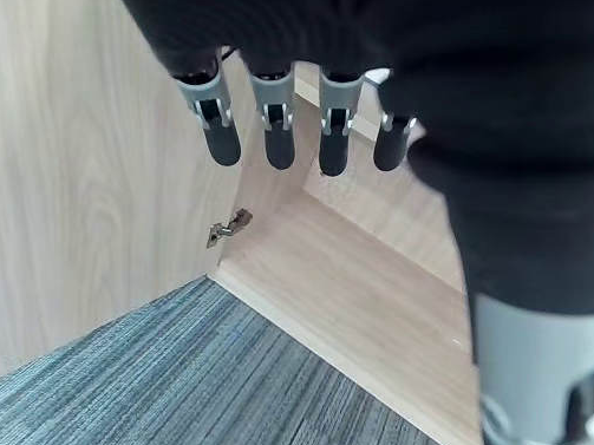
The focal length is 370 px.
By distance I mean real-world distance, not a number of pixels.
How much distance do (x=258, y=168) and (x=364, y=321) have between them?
29.5 centimetres

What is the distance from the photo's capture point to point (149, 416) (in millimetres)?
423

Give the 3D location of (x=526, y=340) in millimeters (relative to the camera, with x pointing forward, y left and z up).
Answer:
(62, -38, -20)

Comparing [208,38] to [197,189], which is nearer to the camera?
[208,38]

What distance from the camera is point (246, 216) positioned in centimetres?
56.2

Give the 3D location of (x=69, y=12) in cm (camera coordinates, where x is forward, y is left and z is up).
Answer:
(23.2, 14.0, 12.9)

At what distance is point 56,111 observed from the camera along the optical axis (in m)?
0.258

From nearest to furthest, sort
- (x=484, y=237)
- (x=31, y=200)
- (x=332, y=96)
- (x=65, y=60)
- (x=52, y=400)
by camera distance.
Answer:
1. (x=484, y=237)
2. (x=332, y=96)
3. (x=65, y=60)
4. (x=31, y=200)
5. (x=52, y=400)

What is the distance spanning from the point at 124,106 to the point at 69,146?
0.172 ft

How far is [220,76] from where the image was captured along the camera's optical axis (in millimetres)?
123

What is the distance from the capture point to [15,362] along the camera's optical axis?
0.372 m

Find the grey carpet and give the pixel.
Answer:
(139,413)

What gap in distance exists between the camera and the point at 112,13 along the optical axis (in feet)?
0.825

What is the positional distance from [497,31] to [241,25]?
0.046 meters

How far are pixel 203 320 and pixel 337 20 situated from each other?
522 mm

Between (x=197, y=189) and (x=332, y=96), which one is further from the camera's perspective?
(x=197, y=189)

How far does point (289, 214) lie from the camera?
70.5 centimetres

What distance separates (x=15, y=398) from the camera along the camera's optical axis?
389 mm
